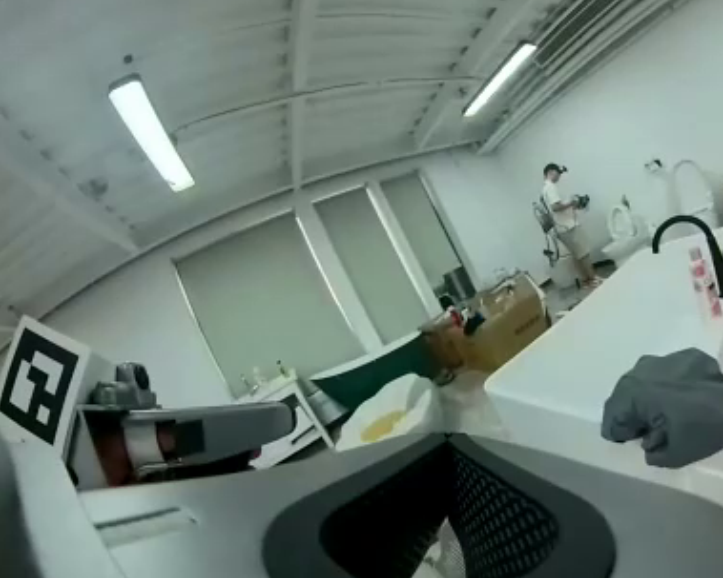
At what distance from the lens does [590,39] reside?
69.41 inches

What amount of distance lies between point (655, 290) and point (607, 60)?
297.8 centimetres

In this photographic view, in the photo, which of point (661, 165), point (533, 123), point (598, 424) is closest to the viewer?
point (598, 424)

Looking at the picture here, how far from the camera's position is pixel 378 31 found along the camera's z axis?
1834mm

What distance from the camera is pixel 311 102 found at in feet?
7.772

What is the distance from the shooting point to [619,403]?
1.158 feet

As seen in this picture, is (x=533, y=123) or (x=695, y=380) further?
(x=533, y=123)

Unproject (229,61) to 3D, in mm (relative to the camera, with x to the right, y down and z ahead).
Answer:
(-985, -1487, 1692)

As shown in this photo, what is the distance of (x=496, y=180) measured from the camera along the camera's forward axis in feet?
13.324

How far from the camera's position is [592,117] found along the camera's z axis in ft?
8.059

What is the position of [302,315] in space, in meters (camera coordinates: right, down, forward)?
(-0.675, 0.299, 3.386)

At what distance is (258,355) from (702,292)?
3.512m

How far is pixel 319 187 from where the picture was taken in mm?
3642

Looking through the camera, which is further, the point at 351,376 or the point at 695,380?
the point at 351,376

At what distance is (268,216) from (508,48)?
3.280 meters

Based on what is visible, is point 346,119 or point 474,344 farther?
point 346,119

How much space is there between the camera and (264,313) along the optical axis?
331.9 cm

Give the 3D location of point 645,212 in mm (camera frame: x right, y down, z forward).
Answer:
(3235, -957, 2237)

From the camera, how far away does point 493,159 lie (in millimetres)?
4131

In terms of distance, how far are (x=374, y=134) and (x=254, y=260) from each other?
202.2 cm

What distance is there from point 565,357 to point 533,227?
3795mm

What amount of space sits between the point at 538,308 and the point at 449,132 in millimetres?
2917

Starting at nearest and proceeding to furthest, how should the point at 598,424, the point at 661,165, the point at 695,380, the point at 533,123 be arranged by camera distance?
the point at 695,380
the point at 598,424
the point at 661,165
the point at 533,123
